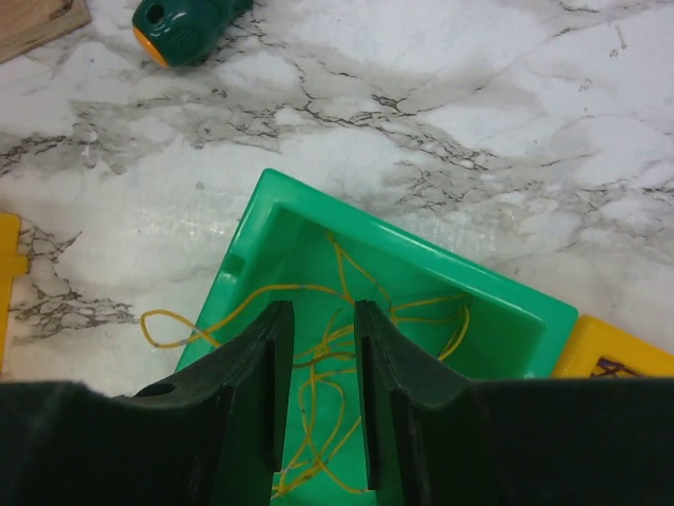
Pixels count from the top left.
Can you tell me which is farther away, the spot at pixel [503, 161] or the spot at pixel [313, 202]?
The spot at pixel [503, 161].

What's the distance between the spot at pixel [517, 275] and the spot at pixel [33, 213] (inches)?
10.4 inches.

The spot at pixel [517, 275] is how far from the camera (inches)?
8.6 inches.

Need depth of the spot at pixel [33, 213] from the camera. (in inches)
8.8 inches.

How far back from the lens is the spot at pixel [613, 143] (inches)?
8.5 inches.

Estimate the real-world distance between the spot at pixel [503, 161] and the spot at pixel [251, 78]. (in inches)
5.5 inches.

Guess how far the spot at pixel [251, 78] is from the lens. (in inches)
8.6 inches.

